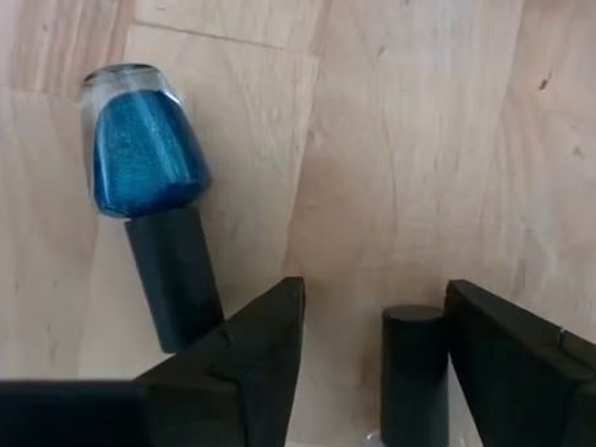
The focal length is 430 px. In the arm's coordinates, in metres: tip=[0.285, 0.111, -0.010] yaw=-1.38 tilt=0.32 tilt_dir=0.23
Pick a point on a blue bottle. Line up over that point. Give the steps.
Blue bottle: pixel (147, 206)
Spot straight below the gripper: (368, 294)
Error right in the picture ≈ -0.045 m
Error up in the picture ≈ 0.022 m
Picture right, in the arm's axes = (cos(yaw), sin(yaw)) = (cos(-1.38), sin(-1.38)) = (0.190, -0.982)
Picture up, in the arm's axes = (-sin(yaw), cos(yaw)) = (0.982, 0.190)
Move = error right * picture right + error up * picture up = -0.045 * (0.190, -0.982) + 0.022 * (0.982, 0.190) = (0.013, 0.048) m
New position = tip + move = (0.285, 0.111) + (0.013, 0.048) = (0.298, 0.159) m
Distance to move = sqrt(0.013^2 + 0.048^2) = 0.050 m
Lined up already (within 0.02 m)? 0.050 >= 0.02, so no
